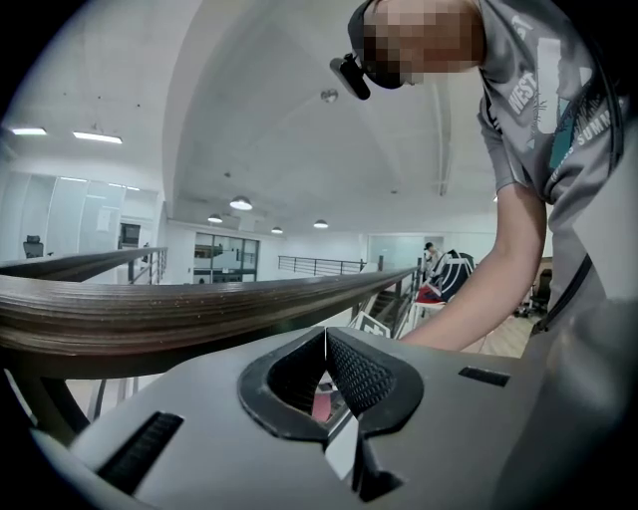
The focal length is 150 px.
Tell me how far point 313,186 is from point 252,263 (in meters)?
5.31

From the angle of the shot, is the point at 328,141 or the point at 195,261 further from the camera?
the point at 195,261

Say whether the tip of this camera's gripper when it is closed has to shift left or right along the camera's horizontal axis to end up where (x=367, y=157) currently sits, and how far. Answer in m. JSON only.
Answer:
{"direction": "right", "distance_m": 1.125}

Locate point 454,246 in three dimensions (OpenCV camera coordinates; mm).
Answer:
(4831, -286, 4594)

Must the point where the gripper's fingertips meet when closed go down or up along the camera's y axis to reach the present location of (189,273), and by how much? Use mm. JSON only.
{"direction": "down", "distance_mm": 849}

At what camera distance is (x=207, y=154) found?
3064 millimetres

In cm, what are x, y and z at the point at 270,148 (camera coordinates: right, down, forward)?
(-134.8, -267.2, 325.1)

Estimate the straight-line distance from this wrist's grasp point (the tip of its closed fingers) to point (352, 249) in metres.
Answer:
6.85

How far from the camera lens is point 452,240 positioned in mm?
4658

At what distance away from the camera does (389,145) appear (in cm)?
290.2

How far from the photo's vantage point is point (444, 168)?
9.738 ft

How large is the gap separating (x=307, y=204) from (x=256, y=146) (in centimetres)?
379.1

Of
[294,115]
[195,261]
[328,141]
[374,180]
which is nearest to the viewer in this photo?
[294,115]

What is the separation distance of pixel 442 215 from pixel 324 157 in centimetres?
444.1

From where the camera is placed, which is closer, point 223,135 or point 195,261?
point 223,135

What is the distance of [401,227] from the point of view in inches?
213.01

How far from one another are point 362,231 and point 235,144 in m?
5.44

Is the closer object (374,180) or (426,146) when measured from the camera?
(426,146)

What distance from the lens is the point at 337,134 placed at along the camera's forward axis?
2801 mm

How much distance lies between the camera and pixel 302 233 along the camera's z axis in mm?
7746

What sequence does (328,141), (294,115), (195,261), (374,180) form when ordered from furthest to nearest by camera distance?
(195,261), (374,180), (328,141), (294,115)

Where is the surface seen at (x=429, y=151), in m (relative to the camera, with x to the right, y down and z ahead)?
(2.492, -2.434, 2.741)

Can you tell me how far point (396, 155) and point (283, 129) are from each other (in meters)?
2.75

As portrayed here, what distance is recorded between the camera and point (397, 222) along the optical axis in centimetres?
548.2

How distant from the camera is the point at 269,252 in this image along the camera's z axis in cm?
786.5

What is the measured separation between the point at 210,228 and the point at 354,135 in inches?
276.24

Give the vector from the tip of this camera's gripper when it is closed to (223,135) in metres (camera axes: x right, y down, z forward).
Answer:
(-2.325, -2.799, 2.466)
